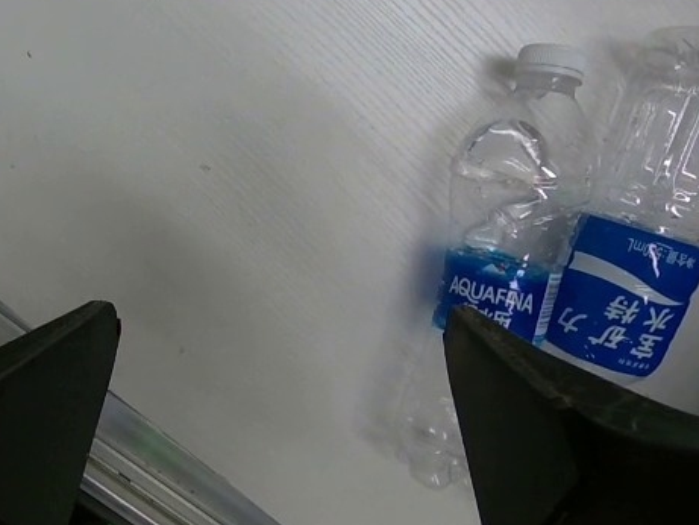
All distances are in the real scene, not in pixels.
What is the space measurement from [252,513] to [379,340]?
138 millimetres

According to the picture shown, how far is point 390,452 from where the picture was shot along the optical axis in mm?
365

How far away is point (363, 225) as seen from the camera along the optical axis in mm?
330

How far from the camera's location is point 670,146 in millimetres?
321

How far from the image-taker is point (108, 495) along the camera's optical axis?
35.7cm

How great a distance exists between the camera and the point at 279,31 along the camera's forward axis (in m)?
0.30

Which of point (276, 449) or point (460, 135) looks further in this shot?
point (276, 449)

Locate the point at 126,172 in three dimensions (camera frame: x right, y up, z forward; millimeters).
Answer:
(-119, 48, 308)

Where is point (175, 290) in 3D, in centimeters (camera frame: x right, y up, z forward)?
(-9.8, -1.6, 32.7)

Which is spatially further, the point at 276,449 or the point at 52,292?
the point at 276,449

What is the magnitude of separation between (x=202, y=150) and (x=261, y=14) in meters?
0.08

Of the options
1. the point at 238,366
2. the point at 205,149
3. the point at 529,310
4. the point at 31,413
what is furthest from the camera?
the point at 238,366

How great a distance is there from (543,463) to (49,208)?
29.5 cm

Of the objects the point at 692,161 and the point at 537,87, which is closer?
the point at 537,87

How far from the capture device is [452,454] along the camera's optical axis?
1.212 ft

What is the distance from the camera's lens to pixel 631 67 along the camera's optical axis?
1.068 ft

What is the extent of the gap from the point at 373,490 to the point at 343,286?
0.13m

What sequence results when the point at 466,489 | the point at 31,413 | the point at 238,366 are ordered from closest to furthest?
the point at 31,413, the point at 238,366, the point at 466,489

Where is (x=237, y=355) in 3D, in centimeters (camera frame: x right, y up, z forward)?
(-6.5, -5.3, 34.0)

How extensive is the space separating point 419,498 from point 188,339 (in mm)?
174

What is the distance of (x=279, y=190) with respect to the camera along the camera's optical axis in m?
0.32

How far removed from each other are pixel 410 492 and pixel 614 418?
12.49 inches

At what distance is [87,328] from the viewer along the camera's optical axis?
0.418ft
